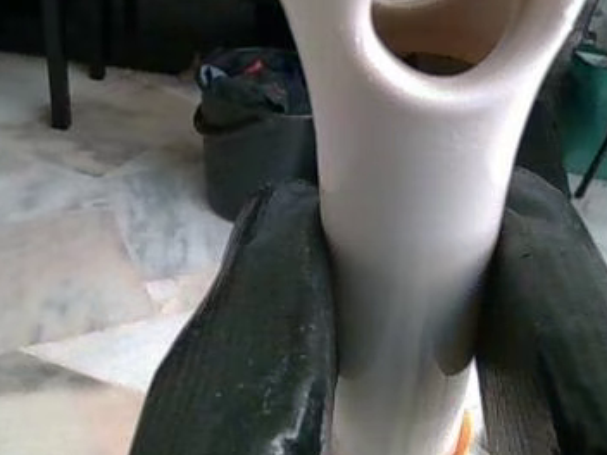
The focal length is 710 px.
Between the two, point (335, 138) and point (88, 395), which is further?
point (88, 395)

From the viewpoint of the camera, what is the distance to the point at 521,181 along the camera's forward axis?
8.8cm

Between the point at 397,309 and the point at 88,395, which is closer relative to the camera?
the point at 397,309

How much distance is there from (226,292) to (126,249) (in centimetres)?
124.6

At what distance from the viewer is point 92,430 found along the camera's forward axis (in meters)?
0.987

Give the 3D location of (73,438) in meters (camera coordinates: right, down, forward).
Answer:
(-0.303, 0.278, 0.973)

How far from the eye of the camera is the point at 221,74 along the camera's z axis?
1.280m

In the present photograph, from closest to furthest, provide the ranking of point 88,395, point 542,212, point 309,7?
point 309,7 < point 542,212 < point 88,395

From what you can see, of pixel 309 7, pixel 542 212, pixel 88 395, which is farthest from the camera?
pixel 88 395

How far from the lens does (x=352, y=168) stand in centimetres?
7.0

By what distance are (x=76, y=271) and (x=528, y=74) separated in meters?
1.222

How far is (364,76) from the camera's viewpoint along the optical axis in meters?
0.062

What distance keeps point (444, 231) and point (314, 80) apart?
0.068 feet

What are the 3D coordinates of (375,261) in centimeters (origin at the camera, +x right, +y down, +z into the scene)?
(0.8, 0.4, 7.6)

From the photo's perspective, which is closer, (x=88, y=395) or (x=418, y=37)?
(x=418, y=37)

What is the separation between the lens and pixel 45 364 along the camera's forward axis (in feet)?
3.476

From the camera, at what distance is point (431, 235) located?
7.2 centimetres

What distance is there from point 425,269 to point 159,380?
0.029 m

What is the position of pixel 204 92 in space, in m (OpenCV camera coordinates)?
(-0.178, -0.245, 1.264)

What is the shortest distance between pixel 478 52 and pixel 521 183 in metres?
0.024

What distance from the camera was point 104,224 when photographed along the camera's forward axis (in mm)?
1322

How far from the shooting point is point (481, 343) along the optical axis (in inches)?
3.40

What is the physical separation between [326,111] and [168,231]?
1285 mm
